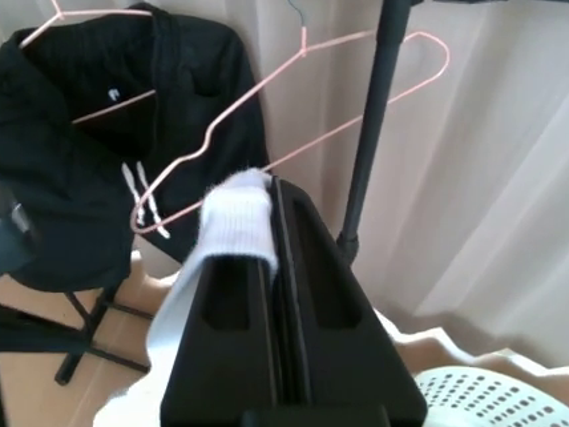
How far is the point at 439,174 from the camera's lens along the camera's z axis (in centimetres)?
88.9

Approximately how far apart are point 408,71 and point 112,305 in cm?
121.5

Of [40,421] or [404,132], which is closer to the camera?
[404,132]

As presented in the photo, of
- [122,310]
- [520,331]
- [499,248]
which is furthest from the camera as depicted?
[122,310]

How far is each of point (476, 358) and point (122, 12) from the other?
1.360 meters

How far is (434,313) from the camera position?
4.145ft

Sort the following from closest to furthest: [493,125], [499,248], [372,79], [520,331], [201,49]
[372,79], [201,49], [493,125], [499,248], [520,331]

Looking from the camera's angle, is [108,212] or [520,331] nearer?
[108,212]

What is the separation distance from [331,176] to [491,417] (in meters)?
0.772

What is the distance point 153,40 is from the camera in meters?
0.546

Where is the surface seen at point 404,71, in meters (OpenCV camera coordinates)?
(0.177, -0.212, 0.672)

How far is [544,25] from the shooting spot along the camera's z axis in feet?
1.986

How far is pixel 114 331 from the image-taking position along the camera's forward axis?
1.403m

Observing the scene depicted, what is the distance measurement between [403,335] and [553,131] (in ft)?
2.841

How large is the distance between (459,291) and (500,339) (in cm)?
26.9

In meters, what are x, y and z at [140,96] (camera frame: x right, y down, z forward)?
(-0.202, -0.164, 0.590)

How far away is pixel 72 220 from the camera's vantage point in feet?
2.129

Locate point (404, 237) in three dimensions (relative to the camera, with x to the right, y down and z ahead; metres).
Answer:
(0.286, 0.058, 1.089)

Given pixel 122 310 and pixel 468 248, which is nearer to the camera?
pixel 468 248

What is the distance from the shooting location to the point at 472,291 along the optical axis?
3.733ft

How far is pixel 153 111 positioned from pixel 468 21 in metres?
0.455

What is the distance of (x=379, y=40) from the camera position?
38.3cm

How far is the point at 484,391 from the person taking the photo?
1108mm
